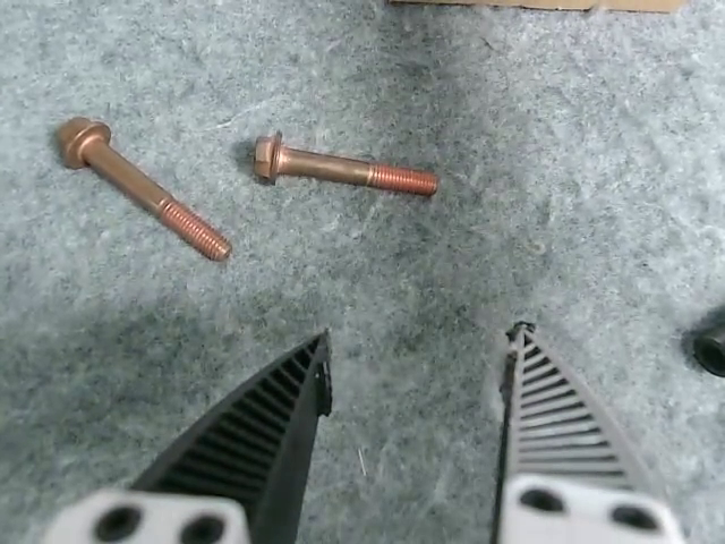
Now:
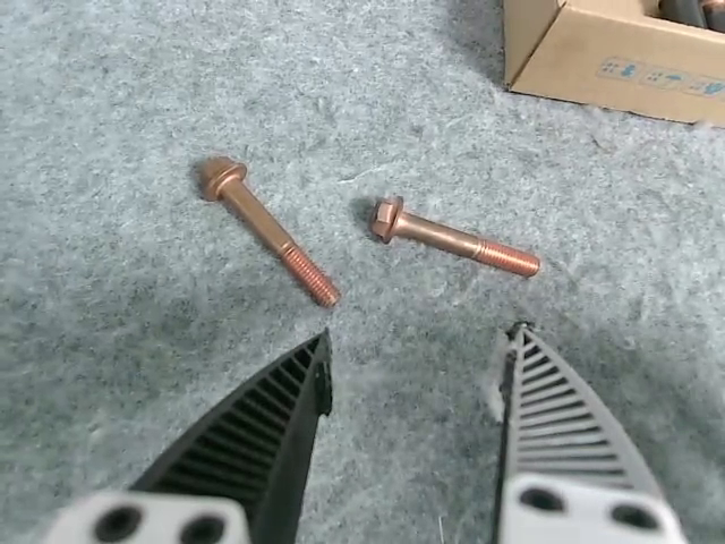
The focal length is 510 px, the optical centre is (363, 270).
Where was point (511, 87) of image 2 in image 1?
out of view
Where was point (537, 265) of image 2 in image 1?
[436, 183]
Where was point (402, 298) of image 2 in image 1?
[299, 239]
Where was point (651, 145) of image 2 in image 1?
[547, 39]
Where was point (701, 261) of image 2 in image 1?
[607, 152]
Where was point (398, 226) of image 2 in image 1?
[280, 163]
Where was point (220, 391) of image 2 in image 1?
[118, 365]
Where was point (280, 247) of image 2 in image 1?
[157, 205]
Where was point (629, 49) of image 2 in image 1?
out of view
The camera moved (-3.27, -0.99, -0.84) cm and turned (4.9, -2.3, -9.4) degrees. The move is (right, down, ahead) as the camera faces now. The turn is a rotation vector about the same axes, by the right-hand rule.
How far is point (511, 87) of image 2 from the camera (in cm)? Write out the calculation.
Same point in image 1: out of view, so can't triangulate
Estimated depth: about 25.6 cm
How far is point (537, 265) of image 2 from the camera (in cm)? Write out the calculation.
Same point in image 1: (436, 183)
Lens distortion: small
With the camera's turn undone = (436, 183) rotated by (-4.9, 2.3, 9.4) degrees = (466, 241)
Shift in x = 466 - 537 = -71 px
Pixels from centre = 466 - 363 = 103 px
Depth = (focal length * move right - pixels from centre * move ahead) / shift = (510 * (-3.27) - 103 * (-0.84)) / (-71) = (-1667.7 - (-86.52)) / (-71) = -1581.18 / (-71) = 22.3 cm
